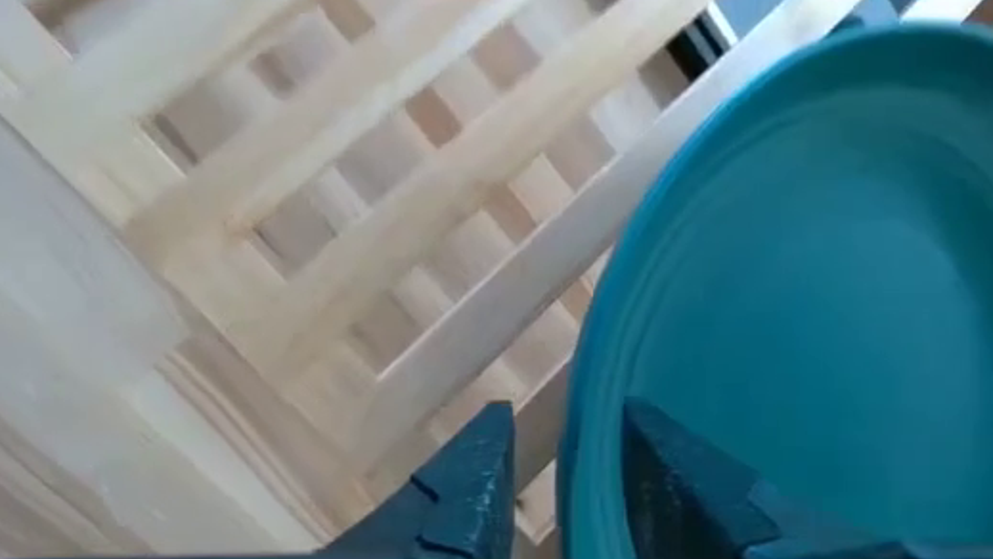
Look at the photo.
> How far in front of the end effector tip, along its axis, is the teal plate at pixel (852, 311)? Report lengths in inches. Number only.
2.5
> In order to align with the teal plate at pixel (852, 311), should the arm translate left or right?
right
